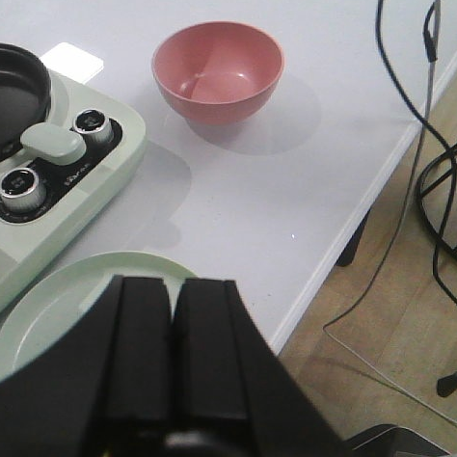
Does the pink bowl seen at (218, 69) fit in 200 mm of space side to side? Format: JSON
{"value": true}
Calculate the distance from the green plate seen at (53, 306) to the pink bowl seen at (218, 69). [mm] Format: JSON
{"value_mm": 322}
